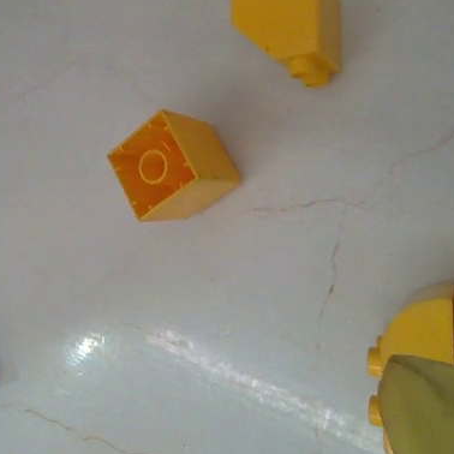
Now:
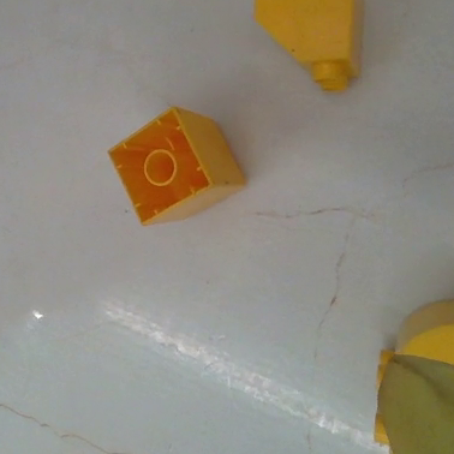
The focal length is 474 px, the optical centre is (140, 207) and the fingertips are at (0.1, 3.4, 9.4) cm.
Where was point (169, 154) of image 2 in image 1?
[160, 154]
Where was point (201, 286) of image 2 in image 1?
[206, 283]
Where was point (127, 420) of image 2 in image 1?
[144, 421]
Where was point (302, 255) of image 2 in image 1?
[298, 247]
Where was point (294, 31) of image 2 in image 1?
[268, 31]
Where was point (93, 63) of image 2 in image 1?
[101, 81]
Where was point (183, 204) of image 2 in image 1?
[174, 199]
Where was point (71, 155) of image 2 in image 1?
[84, 167]
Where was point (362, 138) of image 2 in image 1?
[347, 129]
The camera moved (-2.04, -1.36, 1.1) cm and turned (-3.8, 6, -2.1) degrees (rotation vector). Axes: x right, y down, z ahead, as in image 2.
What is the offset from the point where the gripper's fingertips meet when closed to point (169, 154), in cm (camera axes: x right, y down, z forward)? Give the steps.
Match in image 1: (160, 154)
Lens distortion: small
Corrected for the turn = (160, 154) rotated by (3.8, -6, 2.1) degrees = (113, 122)
Parallax in x = 113 - 169 = -56 px
Pixels from centre = 113 - 140 = -27 px
Depth = (focal length * move right - pixels from centre * move ahead) / parallax = (474 * (-2.04) - (-27) * 1.1) / (-56) = (-966.96 - (-29.7)) / (-56) = -937.26 / (-56) = 16.7 cm
Right of the camera = (x - centre x) * depth / focal length = (169 - 140) * 16.7 / 474 = 1.0 cm
Down from the camera = (y - centre y) * depth / focal length = (154 - 207) * 16.7 / 474 = -1.9 cm
Offset = (right, down, depth) - fingertips = (1.0, -1.9, 16.7) - (0.1, 3.4, 9.4) = (0.9, -5.3, 7.3) cm
Would closing now pinch that exact spot? no
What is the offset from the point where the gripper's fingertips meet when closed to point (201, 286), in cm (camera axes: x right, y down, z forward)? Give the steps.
Match in image 1: (206, 283)
Lens distortion: small
Corrected for the turn = (206, 283) rotated by (3.8, -6, 2.1) degrees = (153, 252)
Parallax in x = 153 - 201 = -48 px
Pixels from centre = 153 - 140 = 13 px
Depth = (focal length * move right - pixels from centre * move ahead) / parallax = (474 * (-2.04) - 13 * 1.1) / (-48) = (-966.96 - 14.3) / (-48) = -981.26 / (-48) = 20.4 cm
Right of the camera = (x - centre x) * depth / focal length = (201 - 140) * 20.4 / 474 = 2.6 cm
Down from the camera = (y - centre y) * depth / focal length = (286 - 207) * 20.4 / 474 = 3.4 cm
Offset = (right, down, depth) - fingertips = (2.6, 3.4, 20.4) - (0.1, 3.4, 9.4) = (2.5, 0.0, 11.0) cm
Would closing now pinch that exact spot? no
